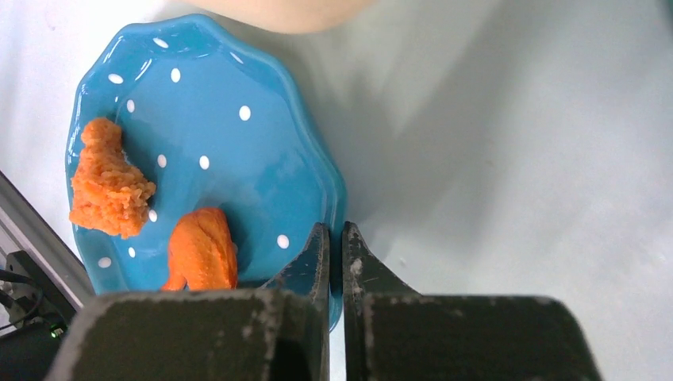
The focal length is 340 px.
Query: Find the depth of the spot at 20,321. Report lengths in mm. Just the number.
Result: 287
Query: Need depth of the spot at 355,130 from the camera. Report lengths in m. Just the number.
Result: 0.148
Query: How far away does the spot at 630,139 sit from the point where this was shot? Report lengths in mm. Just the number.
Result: 107
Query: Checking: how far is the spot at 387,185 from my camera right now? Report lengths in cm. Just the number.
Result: 14.5
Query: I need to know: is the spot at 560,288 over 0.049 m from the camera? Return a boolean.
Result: True
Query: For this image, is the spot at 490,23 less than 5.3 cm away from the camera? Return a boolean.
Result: False
